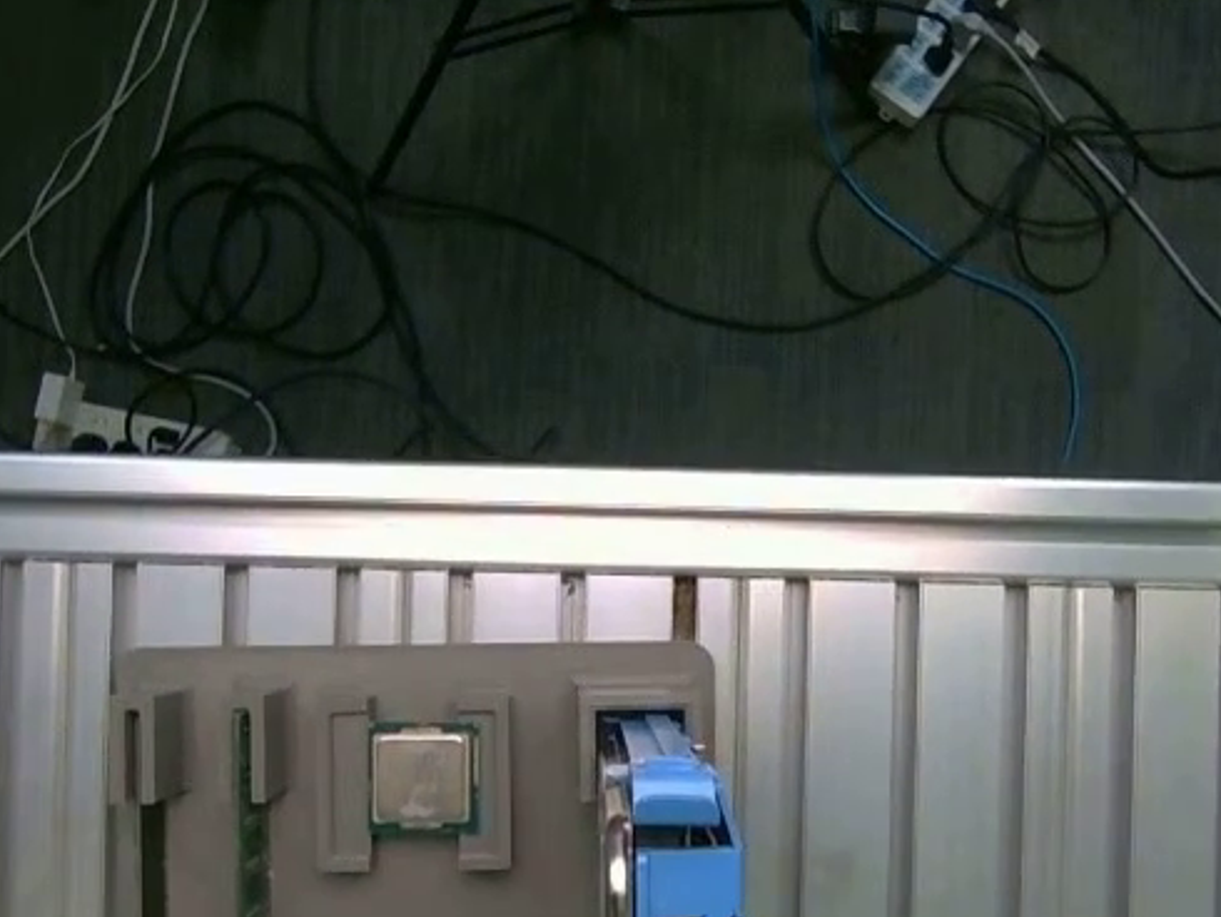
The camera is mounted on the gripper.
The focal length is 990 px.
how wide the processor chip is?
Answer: 3.4 centimetres
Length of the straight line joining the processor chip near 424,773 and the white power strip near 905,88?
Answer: 114.1 centimetres
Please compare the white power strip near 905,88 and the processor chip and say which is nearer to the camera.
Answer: the processor chip
